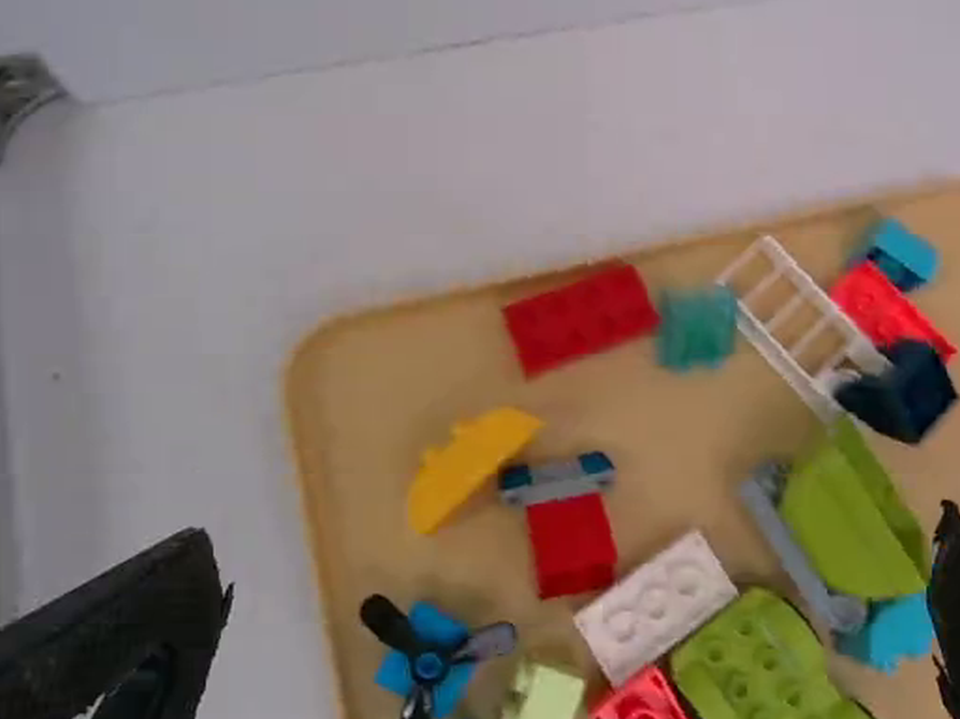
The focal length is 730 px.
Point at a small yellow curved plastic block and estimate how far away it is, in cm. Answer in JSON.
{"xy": [485, 442], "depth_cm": 29.2}
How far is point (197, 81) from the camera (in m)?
0.352
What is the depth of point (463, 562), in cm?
30.6
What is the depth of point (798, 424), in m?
0.344
